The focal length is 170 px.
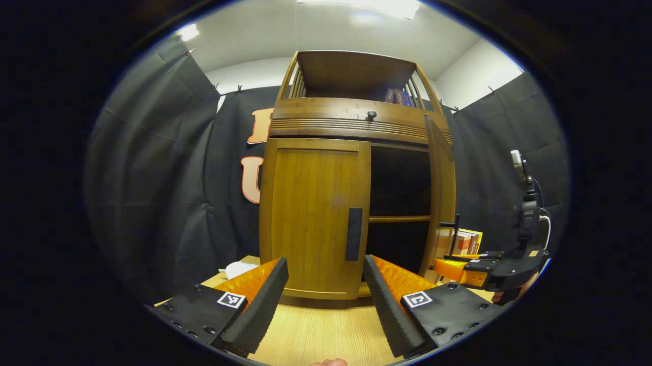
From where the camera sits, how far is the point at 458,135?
89.0 cm

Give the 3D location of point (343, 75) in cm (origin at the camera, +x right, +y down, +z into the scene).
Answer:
(9.4, -64.8, 66.3)

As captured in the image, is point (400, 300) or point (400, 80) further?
point (400, 80)

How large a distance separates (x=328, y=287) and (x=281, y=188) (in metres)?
0.343

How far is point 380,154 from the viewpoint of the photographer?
1.555ft

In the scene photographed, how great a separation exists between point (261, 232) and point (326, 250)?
0.173 meters

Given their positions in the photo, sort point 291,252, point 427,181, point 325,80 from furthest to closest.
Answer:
point 325,80, point 427,181, point 291,252

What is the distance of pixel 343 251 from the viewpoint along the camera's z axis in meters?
0.378

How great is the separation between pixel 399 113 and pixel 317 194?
0.357m

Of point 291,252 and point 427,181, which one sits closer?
point 291,252

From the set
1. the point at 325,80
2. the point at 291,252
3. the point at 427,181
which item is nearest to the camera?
the point at 291,252

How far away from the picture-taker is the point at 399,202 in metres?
0.718

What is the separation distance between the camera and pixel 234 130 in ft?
3.057

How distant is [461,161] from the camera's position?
86.1 cm

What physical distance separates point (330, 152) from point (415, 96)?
0.598 m

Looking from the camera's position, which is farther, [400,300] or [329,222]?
[329,222]

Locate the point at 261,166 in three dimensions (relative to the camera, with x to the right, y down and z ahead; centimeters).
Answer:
(-37.3, -12.8, 89.5)

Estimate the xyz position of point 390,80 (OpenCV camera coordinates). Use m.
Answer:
(0.345, -0.625, 0.631)

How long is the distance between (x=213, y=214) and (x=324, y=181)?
34.18 inches

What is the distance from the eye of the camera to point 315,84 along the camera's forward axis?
0.758m

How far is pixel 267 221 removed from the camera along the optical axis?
0.377m

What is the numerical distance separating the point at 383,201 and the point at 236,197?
2.809 feet

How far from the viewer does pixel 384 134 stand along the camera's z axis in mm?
395
